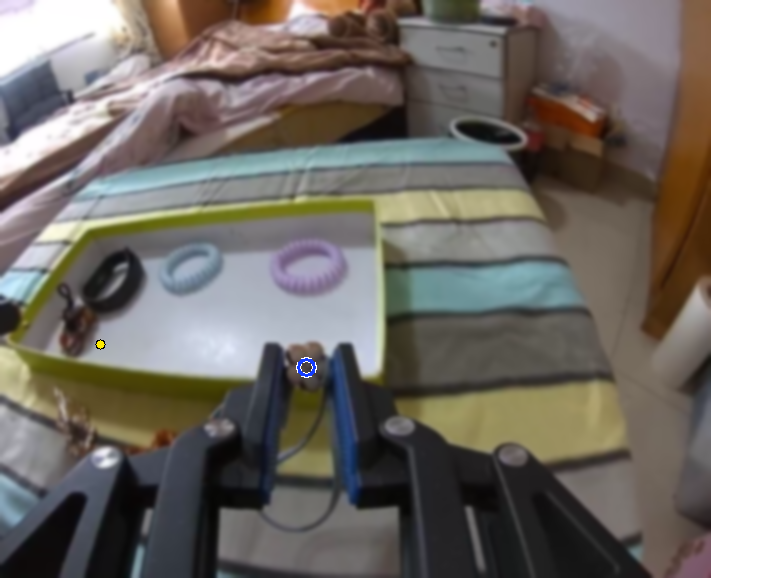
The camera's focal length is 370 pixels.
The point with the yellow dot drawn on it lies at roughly 22.6 centimeters from the camera.
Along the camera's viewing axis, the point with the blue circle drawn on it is 11.6 centimeters out.
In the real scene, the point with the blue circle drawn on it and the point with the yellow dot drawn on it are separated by 20.3 centimeters, point to point.
